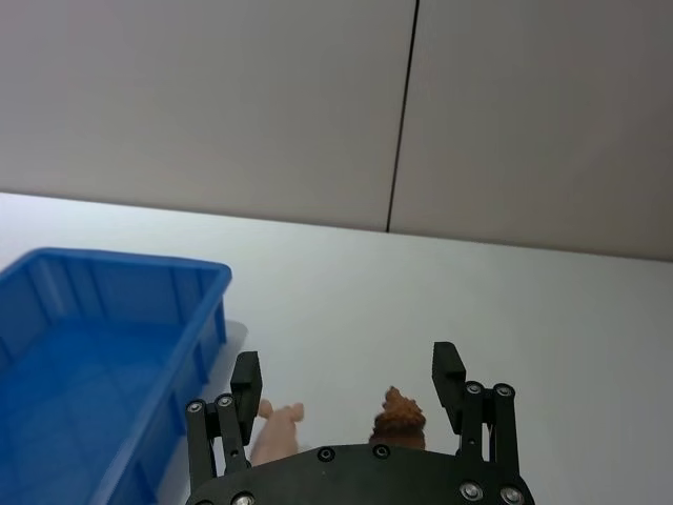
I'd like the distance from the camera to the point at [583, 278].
0.498 metres

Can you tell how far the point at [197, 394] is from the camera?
0.319 metres

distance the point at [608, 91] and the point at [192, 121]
0.484 metres

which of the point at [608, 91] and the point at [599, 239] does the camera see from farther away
the point at [599, 239]

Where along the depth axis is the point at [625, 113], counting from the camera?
0.455 metres

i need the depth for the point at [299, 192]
0.559 metres

